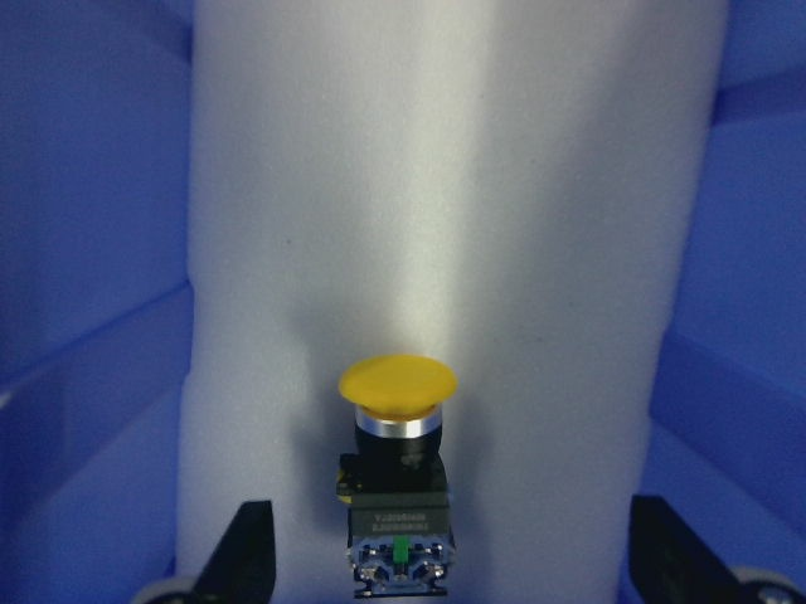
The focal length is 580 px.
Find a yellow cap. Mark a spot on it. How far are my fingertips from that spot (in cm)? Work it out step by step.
Where the fingertips would meet: at (449, 516), depth ≈ 16.0 cm
Yellow cap: at (398, 386), depth ≈ 18.8 cm
Ahead = object depth - fingertip depth = 18.8 - 16.0 = 2.8 cm
Right of the fingertips ≈ -1.5 cm
Down from the fingertips ≈ -3.1 cm
Distance = √(ahead² + right² + down²) = √(2.8² + (-1.5)² + (-3.1)²) = 4.4 cm
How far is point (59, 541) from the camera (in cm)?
13.3
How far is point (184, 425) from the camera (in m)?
0.212
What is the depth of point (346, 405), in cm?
21.4
